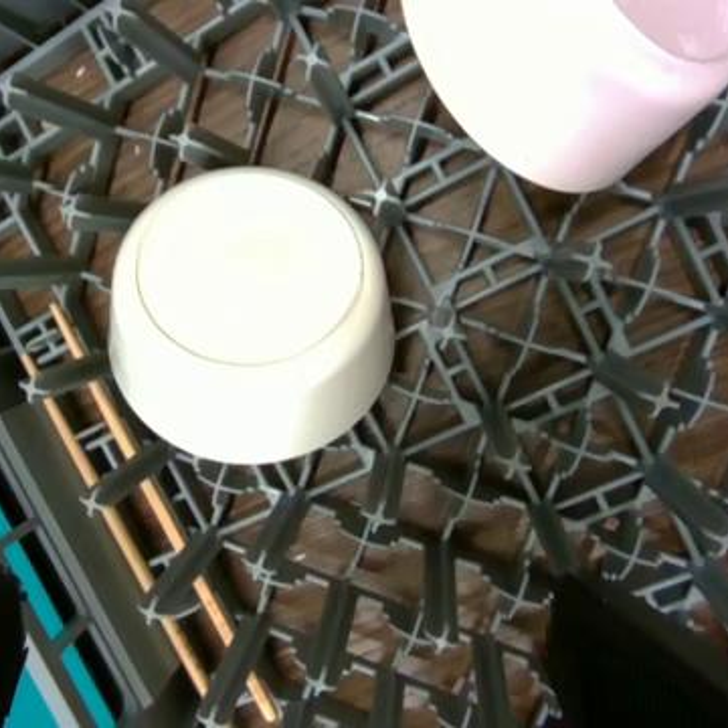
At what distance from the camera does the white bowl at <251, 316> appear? 22 cm
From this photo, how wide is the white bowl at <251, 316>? 10 cm
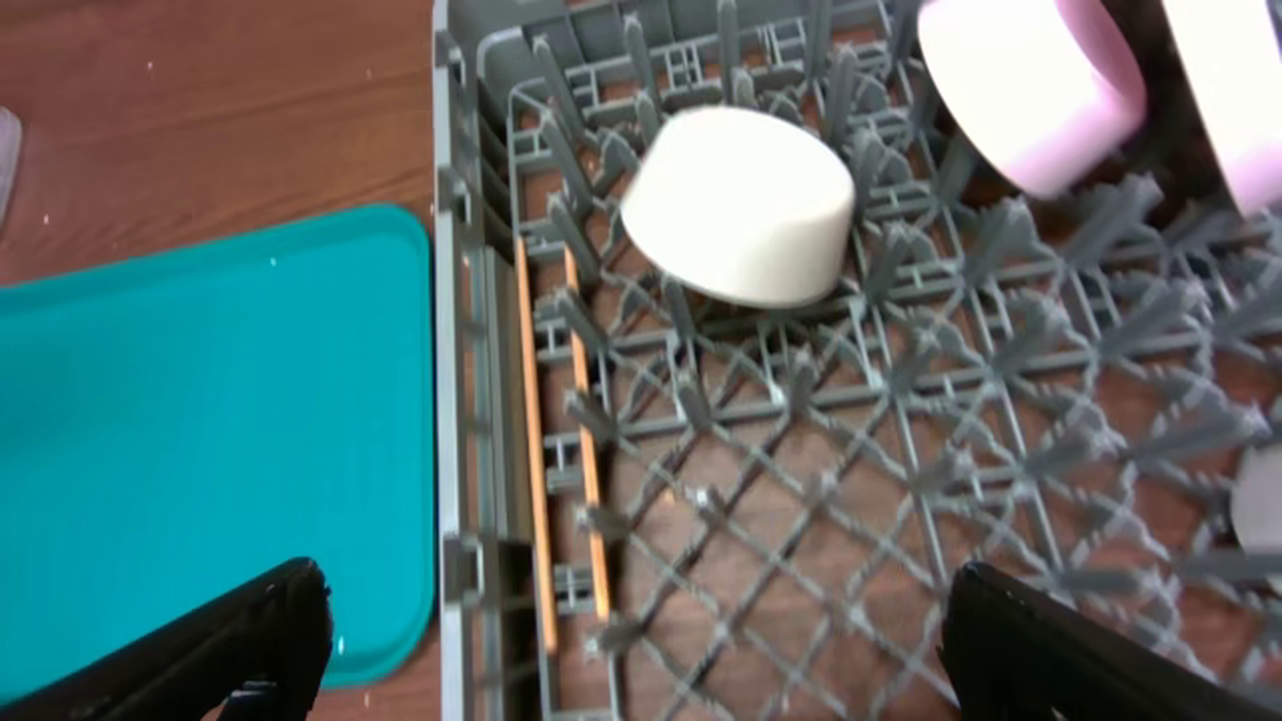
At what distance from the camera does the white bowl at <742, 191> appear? 28 cm
